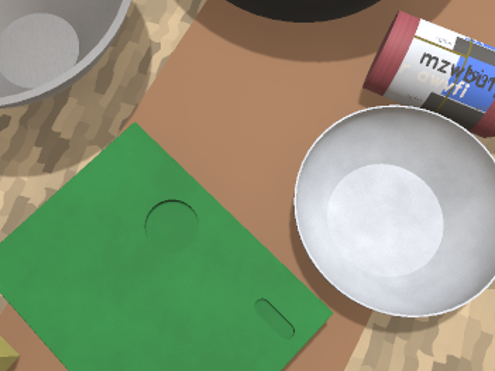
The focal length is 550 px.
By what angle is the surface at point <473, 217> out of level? 46°
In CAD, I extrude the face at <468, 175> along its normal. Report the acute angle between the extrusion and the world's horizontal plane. 37°
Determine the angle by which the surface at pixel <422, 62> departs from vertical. 61°
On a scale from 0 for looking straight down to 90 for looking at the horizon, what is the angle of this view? 16°
